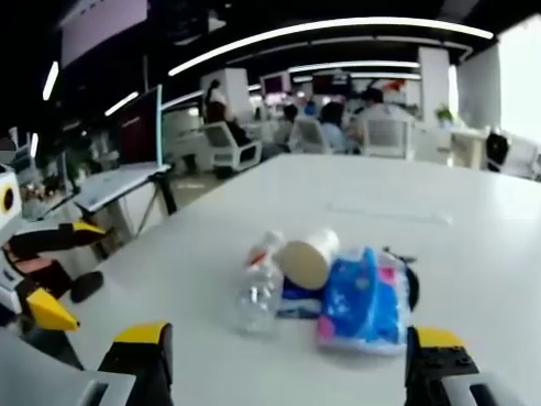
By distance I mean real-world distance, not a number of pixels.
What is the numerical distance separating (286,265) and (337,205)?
0.31 meters

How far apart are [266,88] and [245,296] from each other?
373.5cm

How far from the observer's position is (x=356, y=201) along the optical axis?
1.897ft

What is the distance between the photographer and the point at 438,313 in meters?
0.23

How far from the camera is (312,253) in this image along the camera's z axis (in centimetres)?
28.6

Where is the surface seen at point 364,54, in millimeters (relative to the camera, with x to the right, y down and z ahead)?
(2200, -3728, 4551)

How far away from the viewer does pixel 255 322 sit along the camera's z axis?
263mm

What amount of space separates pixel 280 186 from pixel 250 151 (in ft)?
6.18

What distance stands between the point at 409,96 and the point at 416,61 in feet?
3.25

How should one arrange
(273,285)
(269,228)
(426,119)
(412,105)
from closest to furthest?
(273,285)
(269,228)
(426,119)
(412,105)

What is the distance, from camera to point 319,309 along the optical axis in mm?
276

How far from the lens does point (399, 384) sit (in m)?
0.16

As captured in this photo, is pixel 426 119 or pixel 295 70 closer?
pixel 426 119

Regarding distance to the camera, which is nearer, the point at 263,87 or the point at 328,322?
the point at 328,322

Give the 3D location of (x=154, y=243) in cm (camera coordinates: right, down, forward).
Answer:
(-28.9, 9.4, 52.1)

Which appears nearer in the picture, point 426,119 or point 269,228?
point 269,228

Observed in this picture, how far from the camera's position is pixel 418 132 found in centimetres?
246.8

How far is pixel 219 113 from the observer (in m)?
2.38

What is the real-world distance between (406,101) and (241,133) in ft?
15.01

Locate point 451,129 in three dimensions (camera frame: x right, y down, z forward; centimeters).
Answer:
(240.4, -108.0, 234.5)

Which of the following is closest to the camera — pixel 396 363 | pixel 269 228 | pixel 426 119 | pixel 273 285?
pixel 396 363

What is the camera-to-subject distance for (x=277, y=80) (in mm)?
3253

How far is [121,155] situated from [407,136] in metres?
1.98
